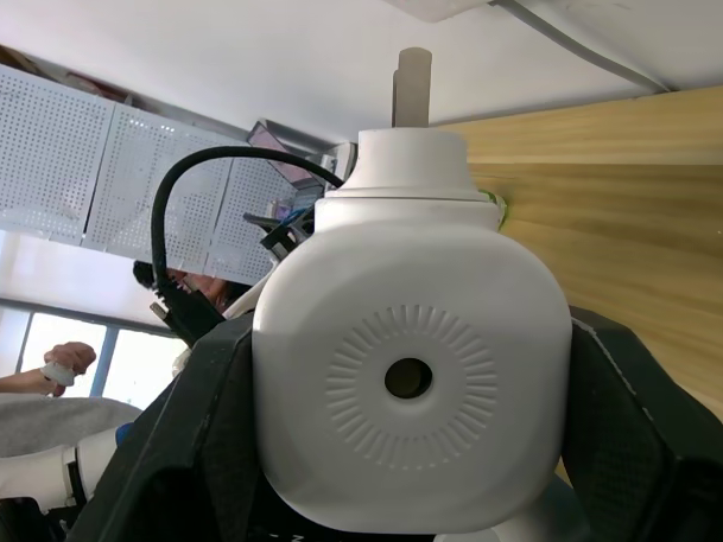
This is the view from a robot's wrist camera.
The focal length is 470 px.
Work out how far the point at [354, 520] is from the camera's viewpoint. (Unit: metres) Tell me briefly.
Answer: It's about 0.081 meters away.
how about the point at [140, 423], is it farther than 0.15 meters from the camera
(yes/no)
Answer: no
hey which is further back, the point at [607, 224] or the point at [465, 249]
Tell me briefly.
Answer: The point at [607, 224] is deeper.
Determine whether the point at [223, 386] is positioned at a distance of less than 0.2 meters from the camera. (yes/no)
Answer: yes
Tell me the distance between the camera and the point at [544, 458]. (Unit: metres) Tell me briefly.
Answer: Roughly 0.081 meters from the viewpoint.
From where this photo was taken, how far away is the point at [486, 259], in metres? Tell me briefly.
Answer: 0.078 meters.
